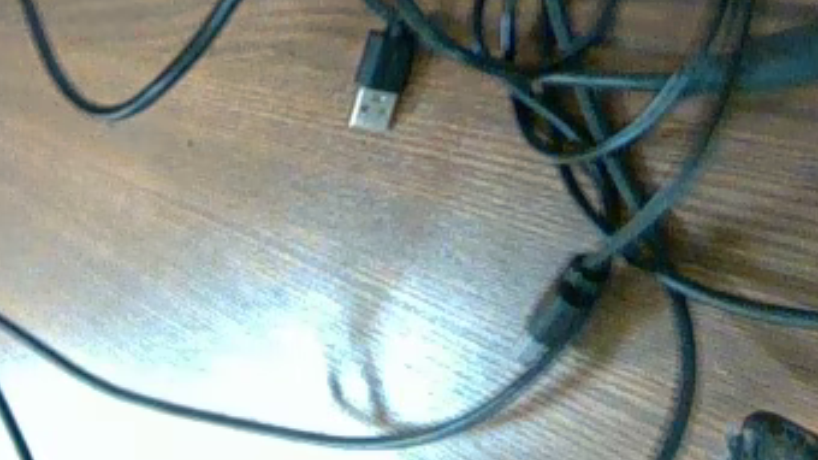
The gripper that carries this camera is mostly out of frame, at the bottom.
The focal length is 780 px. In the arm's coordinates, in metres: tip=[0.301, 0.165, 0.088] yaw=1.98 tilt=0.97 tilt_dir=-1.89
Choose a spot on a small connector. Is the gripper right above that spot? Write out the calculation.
Small connector: pixel (383, 68)
Where the gripper would land: (713, 377)
Gap right in the image ≈ -0.090 m
Gap up in the image ≈ 0.082 m
Image right, in the arm's axes = (cos(yaw), sin(yaw)) = (cos(1.98), sin(1.98)) = (-0.398, 0.917)
Image up, in the arm's axes = (-sin(yaw), cos(yaw)) = (-0.917, -0.398)
Move = gap right × image right + gap up × image up = -0.090 × (-0.398, 0.917) + 0.082 × (-0.917, -0.398) = (-0.039, -0.115) m
New position = tip + move = (0.301, 0.165) + (-0.039, -0.115) = (0.262, 0.050) m
Distance to move = √((-0.039)² + (-0.115)²) = 0.121 m
Lined up (within 0.02 m)? 0.121 ≥ 0.02, so no
